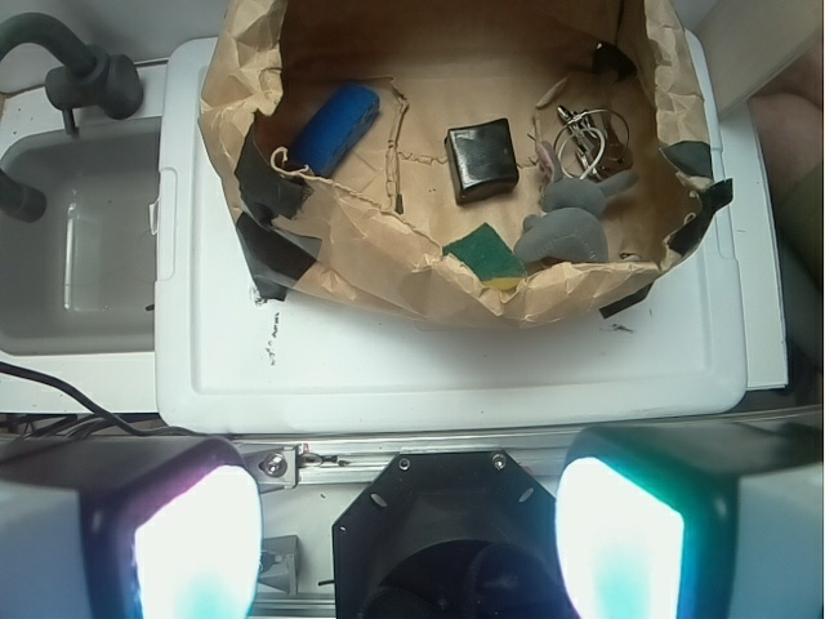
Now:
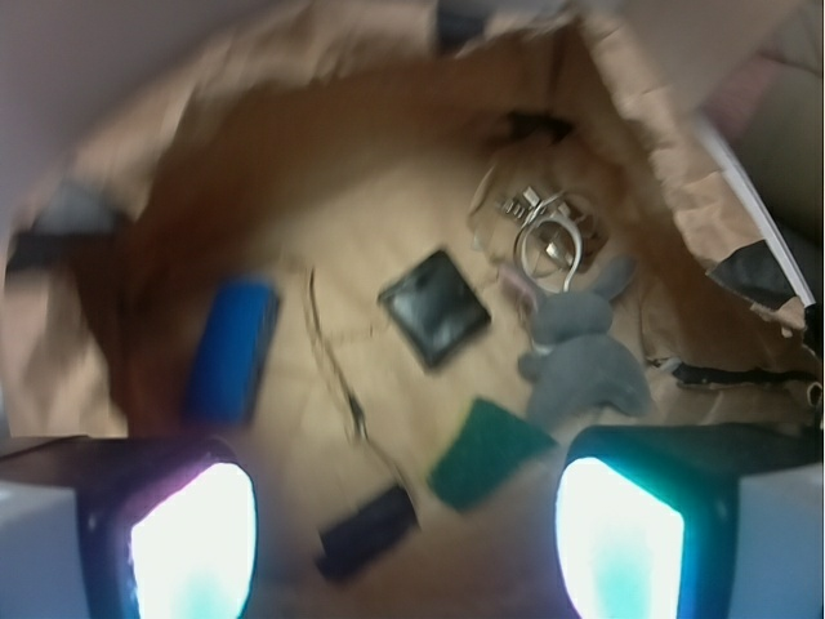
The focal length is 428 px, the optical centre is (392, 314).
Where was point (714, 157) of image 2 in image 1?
[701, 88]
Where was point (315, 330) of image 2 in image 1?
[393, 144]
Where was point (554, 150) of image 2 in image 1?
[617, 87]
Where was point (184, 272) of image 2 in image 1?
[321, 69]
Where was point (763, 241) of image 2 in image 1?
[707, 144]
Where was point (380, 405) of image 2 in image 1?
[416, 212]
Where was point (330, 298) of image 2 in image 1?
[412, 128]
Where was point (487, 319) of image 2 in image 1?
[515, 181]
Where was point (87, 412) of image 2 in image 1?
[268, 69]
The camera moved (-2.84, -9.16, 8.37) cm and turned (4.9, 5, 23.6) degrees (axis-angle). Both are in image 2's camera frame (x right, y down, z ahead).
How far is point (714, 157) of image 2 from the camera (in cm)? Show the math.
Match in image 1: (701, 88)
Lens distortion: too large to triangulate
Depth: about 13.3 cm
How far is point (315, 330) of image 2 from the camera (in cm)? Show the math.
Match in image 1: (393, 144)
Lens distortion: small
With the camera's turn undone = (393, 144) rotated by (-4.9, -5, -23.6) degrees = (297, 204)
Disparity in y = 204 - 330 = -126 px
Pixels from centre = 204 - 314 = -110 px
Depth = (focal length * move down - pixels from centre * move ahead) / disparity = (428 * (-9.16) - (-110) * 8.37) / (-126) = (-3920.48 - (-920.7)) / (-126) = -2999.78 / (-126) = 23.8 cm
